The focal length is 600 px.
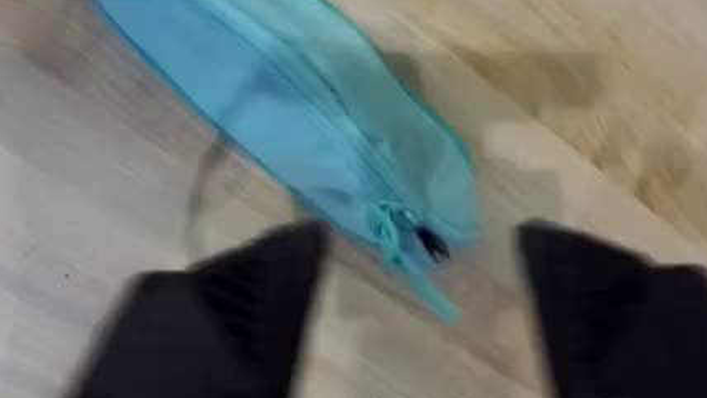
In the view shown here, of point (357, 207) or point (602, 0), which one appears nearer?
point (357, 207)

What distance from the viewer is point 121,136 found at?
1.108ft

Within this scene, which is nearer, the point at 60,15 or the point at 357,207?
the point at 357,207

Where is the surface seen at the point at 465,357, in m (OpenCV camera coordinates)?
(0.069, 0.098, 0.369)

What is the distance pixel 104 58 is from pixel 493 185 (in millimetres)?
221

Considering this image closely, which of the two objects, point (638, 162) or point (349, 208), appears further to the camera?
point (638, 162)

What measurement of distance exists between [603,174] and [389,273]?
0.141 m

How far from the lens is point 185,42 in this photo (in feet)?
0.928

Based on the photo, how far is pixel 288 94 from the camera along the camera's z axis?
10.25 inches

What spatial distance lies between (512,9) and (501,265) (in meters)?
0.149

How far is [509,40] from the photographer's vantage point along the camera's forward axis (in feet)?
1.090

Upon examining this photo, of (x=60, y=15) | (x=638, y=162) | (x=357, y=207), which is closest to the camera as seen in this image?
(x=357, y=207)

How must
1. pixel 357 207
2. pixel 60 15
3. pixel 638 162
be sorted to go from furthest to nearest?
pixel 638 162 > pixel 60 15 > pixel 357 207

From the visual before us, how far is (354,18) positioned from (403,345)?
0.634ft

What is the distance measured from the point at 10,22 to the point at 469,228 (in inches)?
10.02

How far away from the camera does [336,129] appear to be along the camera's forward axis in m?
0.251

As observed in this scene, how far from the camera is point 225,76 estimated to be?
0.282 metres

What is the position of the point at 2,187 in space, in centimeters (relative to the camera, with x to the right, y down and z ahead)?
(-18.5, -0.6, 34.2)

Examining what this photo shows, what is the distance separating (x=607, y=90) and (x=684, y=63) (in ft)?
0.163

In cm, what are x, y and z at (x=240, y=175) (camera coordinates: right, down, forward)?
(-6.2, -1.3, 34.4)

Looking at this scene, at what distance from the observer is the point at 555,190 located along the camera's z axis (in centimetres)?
34.9

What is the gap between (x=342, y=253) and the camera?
353mm

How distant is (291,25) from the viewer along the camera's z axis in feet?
0.816
